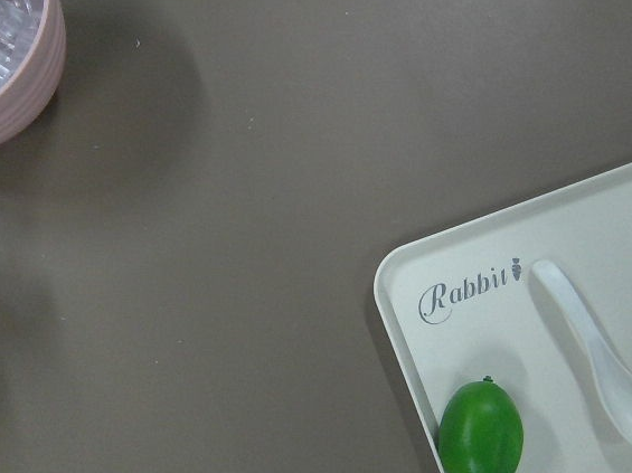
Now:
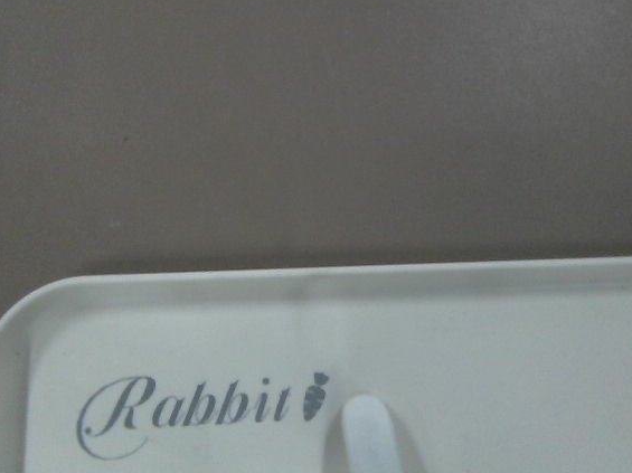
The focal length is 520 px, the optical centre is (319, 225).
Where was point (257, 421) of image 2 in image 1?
[496, 287]
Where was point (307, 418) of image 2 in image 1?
[517, 279]
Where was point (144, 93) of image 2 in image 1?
[380, 158]
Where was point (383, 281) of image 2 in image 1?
[528, 208]
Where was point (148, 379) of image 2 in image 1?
[441, 284]
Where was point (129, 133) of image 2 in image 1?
[381, 179]
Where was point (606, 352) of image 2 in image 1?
out of view
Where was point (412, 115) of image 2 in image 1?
[508, 128]
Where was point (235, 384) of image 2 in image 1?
[480, 274]
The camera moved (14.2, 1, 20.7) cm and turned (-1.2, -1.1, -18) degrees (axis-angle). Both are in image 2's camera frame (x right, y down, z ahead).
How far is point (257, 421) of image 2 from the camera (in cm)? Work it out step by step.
Match in image 1: (496, 287)
Lens distortion: small
Without the rotation = (496, 287) rotated by (1.2, 1.1, 18) degrees = (480, 330)
Disparity in x = 480 - 257 = 223 px
Pixels from centre = 480 - 319 = 161 px
Depth = (focal length · move right - pixels from centre · move ahead) / disparity = (520 · 14.2 - 161 · 20.7) / 223 = (7384 - 3332.7) / 223 = 4051.3 / 223 = 18.2 cm
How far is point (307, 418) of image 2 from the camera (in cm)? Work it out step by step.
Match in image 1: (517, 279)
Lens distortion: small
Without the rotation = (517, 279) rotated by (1.2, 1.1, 18) degrees = (503, 329)
Disparity in x = 503 - 307 = 196 px
Pixels from centre = 503 - 319 = 184 px
Depth = (focal length · move right - pixels from centre · move ahead) / disparity = (520 · 14.2 - 184 · 20.7) / 196 = (7384 - 3808.8) / 196 = 3575.2 / 196 = 18.2 cm
